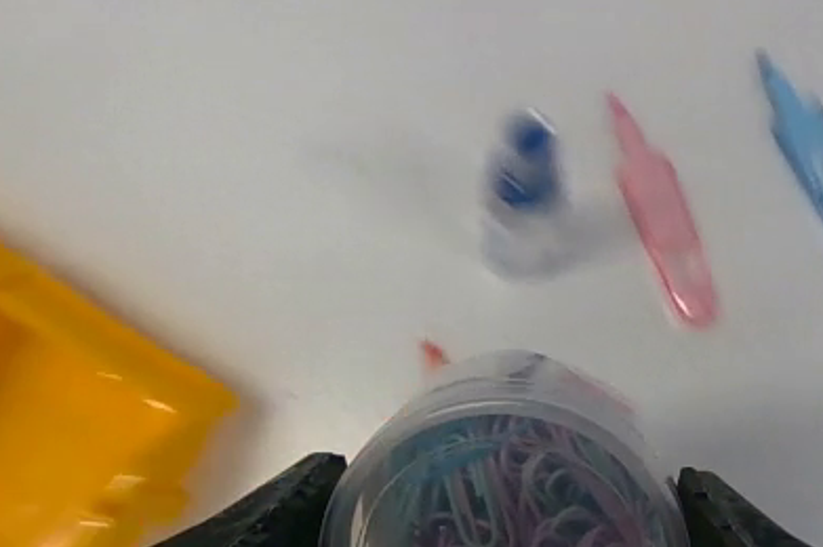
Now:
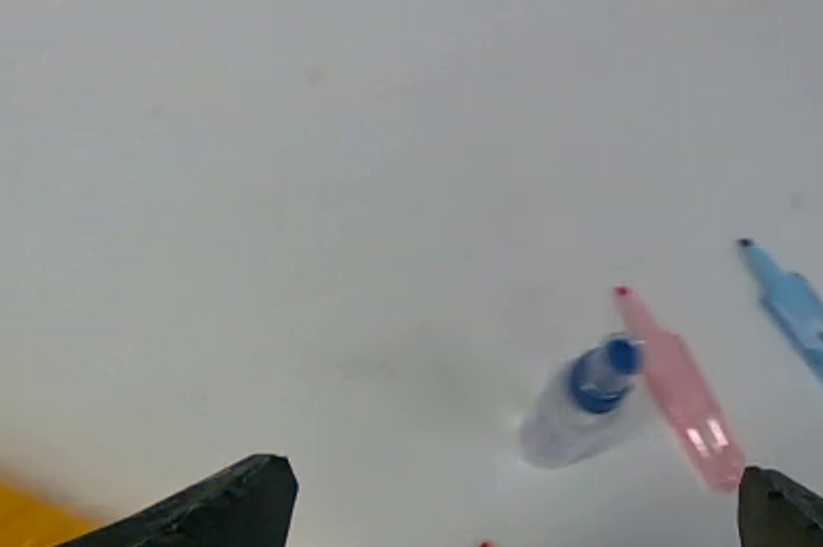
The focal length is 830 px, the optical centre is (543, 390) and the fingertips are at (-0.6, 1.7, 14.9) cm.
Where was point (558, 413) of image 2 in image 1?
[494, 211]
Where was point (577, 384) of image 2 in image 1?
[497, 176]
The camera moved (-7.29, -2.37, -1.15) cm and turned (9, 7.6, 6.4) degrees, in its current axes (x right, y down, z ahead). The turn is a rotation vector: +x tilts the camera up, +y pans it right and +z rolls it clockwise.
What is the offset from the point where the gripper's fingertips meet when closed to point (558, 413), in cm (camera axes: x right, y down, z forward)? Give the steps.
In image 1: (494, 211)
Lens distortion: small
With the camera's turn undone = (494, 211) rotated by (-9, -7.6, -6.4) degrees = (372, 355)
Parallax in x = 372 - 558 = -186 px
Pixels from centre = 372 - 543 = -171 px
Depth = (focal length * move right - pixels from centre * move ahead) / parallax = (830 * (-7.29) - (-171) * (-1.15)) / (-186) = (-6050.7 - 196.65) / (-186) = -6247.35 / (-186) = 33.6 cm
Right of the camera = (x - centre x) * depth / focal length = (558 - 543) * 33.6 / 830 = 0.6 cm
Down from the camera = (y - centre y) * depth / focal length = (413 - 390) * 33.6 / 830 = 0.9 cm
From the fingertips = (right, down, depth) - fingertips = (0.6, 0.9, 33.6) - (-0.6, 1.7, 14.9) = (1.2, -0.8, 18.7) cm
Between the fingers? no
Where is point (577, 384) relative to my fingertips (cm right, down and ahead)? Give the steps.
In image 1: (497, 176)
Lens distortion: small
With the camera's turn undone = (497, 176) rotated by (-9, -7.6, -6.4) degrees = (372, 321)
Parallax in x = 372 - 577 = -205 px
Pixels from centre = 372 - 543 = -171 px
Depth = (focal length * move right - pixels from centre * move ahead) / parallax = (830 * (-7.29) - (-171) * (-1.15)) / (-205) = (-6050.7 - 196.65) / (-205) = -6247.35 / (-205) = 30.5 cm
Right of the camera = (x - centre x) * depth / focal length = (577 - 543) * 30.5 / 830 = 1.2 cm
Down from the camera = (y - centre y) * depth / focal length = (384 - 390) * 30.5 / 830 = -0.2 cm
From the fingertips = (right, down, depth) - fingertips = (1.2, -0.2, 30.5) - (-0.6, 1.7, 14.9) = (1.8, -1.9, 15.6) cm
Between the fingers? no
